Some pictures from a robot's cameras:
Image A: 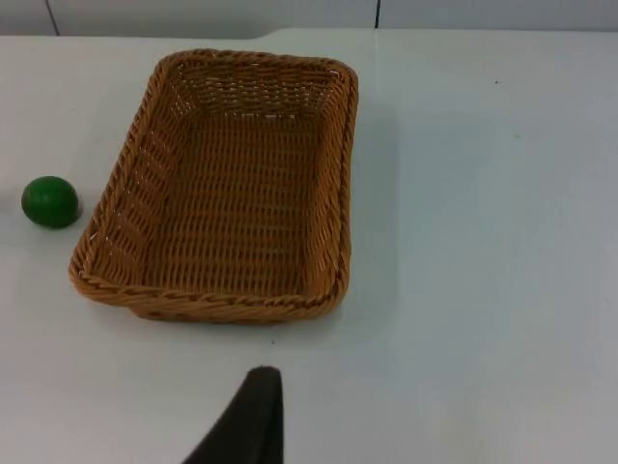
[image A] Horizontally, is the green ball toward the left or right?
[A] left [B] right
[A]
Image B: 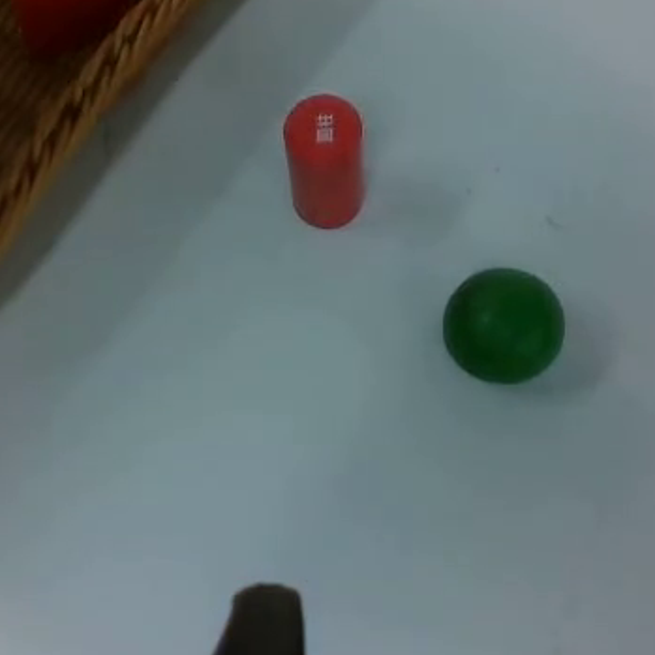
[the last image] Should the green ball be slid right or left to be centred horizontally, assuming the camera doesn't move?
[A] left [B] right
[A]
